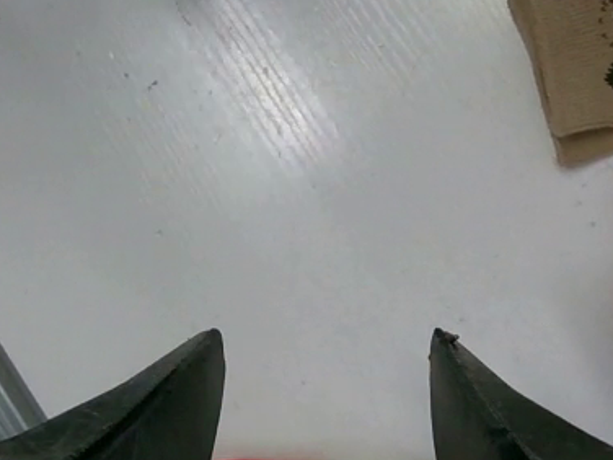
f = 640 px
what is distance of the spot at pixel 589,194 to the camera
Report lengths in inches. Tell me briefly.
The z-distance from the camera to the spot at pixel 589,194 is 10.3in.
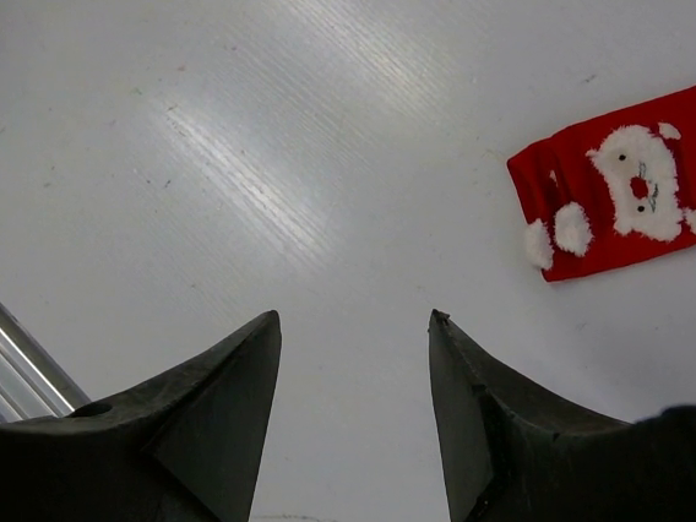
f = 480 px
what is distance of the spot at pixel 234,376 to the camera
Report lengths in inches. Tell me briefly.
The z-distance from the camera to the spot at pixel 234,376 is 4.0in.
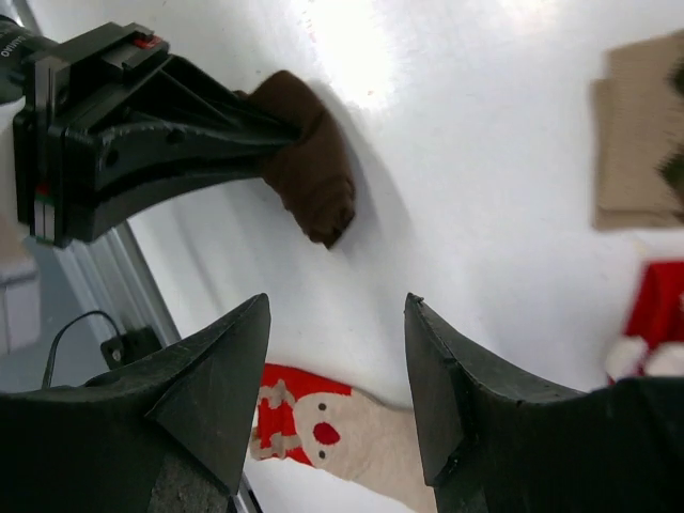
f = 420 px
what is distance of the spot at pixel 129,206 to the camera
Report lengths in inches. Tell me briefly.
The z-distance from the camera to the spot at pixel 129,206 is 7.3in.
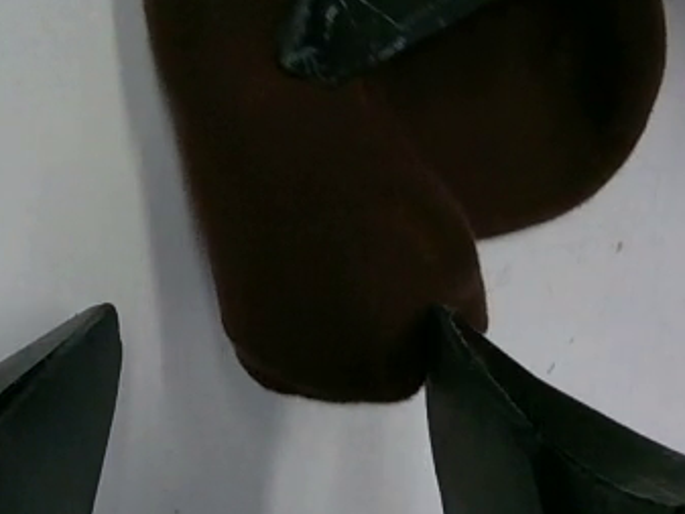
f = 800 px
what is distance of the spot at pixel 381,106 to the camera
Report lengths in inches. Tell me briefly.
The z-distance from the camera to the spot at pixel 381,106 is 6.7in.
